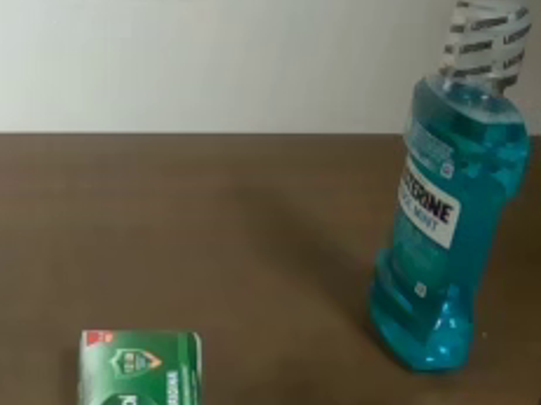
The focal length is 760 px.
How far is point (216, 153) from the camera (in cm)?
60.6
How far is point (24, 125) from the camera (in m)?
0.62
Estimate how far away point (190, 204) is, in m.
0.53
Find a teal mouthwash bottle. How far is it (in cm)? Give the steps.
Location: (467, 134)
Opposite edges: (403, 172), (513, 195)
Apparent size = √((513 - 403)² + (195 - 172)²) = 112 px
Real size ≈ 5.1 cm
Distance from the camera = focal length · real size / apparent size = 760 · 5.1 / 112 = 34.6 cm
